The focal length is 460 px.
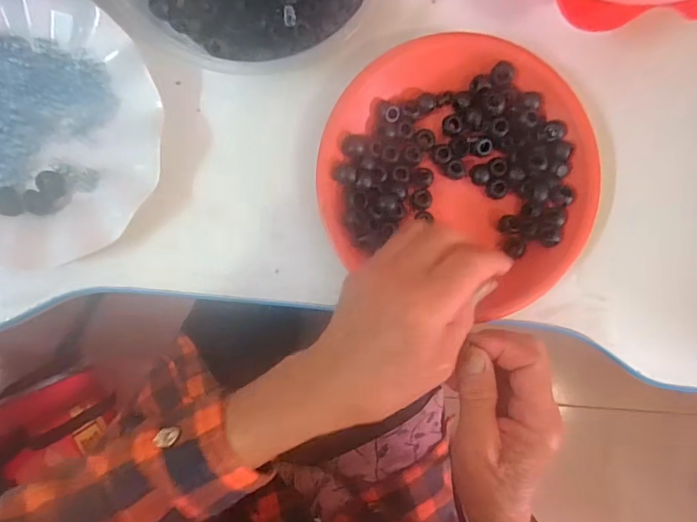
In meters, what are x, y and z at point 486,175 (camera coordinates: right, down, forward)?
(0.101, -0.062, 0.336)

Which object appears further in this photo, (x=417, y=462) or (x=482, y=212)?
(x=417, y=462)

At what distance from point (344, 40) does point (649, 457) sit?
45.19 inches

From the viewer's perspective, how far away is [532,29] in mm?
348

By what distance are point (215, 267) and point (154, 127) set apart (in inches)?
4.05

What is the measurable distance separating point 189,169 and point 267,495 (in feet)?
0.821

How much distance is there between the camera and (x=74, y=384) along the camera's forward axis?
905mm

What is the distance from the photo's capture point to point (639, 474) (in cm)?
103.3

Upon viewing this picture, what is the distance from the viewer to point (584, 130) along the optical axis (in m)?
0.324

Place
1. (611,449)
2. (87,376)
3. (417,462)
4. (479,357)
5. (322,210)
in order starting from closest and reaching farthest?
(479,357) < (322,210) < (417,462) < (87,376) < (611,449)

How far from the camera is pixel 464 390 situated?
28.3 cm

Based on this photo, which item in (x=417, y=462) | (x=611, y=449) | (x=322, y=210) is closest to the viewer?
(x=322, y=210)

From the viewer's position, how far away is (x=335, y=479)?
38.1 cm

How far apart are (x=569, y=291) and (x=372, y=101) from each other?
0.678 ft

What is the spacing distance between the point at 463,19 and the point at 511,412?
11.22 inches

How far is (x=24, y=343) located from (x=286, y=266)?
3.128ft

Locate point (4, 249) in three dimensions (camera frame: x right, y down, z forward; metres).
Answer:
(-0.234, -0.007, 0.335)

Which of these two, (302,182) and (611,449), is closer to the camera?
(302,182)

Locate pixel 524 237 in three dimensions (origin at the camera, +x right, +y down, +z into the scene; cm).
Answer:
(13.0, -1.7, 33.6)

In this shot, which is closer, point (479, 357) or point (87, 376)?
point (479, 357)

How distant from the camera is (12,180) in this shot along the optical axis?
341mm

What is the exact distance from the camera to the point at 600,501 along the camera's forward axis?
1.101m

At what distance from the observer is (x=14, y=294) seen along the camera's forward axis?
34.7 centimetres
